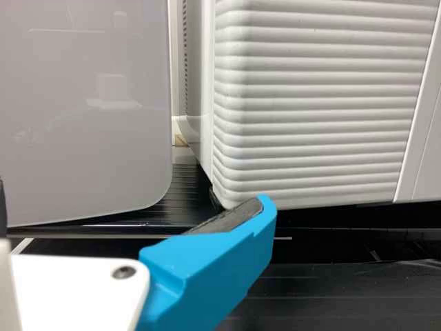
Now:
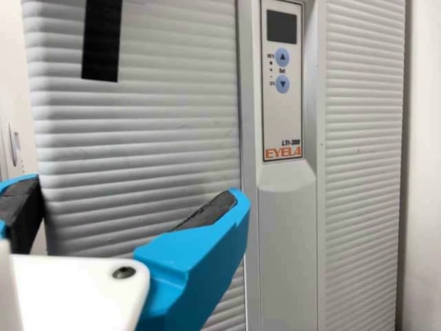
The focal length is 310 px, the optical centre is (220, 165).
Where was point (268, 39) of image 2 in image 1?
out of view
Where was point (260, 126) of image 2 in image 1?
out of view
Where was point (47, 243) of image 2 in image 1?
out of view
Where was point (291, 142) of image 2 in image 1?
out of view
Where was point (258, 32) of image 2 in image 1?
out of view
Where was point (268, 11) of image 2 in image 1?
out of view
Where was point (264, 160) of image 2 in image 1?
out of view
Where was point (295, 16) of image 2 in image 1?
out of view
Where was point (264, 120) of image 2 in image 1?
out of view
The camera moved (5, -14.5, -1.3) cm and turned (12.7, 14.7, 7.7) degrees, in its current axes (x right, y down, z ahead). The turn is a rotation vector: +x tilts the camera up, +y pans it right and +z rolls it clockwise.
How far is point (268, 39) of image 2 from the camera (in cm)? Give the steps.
In image 1: out of view, so can't triangulate
Depth: about 17.6 cm
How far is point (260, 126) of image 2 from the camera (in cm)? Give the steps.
In image 1: out of view, so can't triangulate
Depth: about 18.0 cm
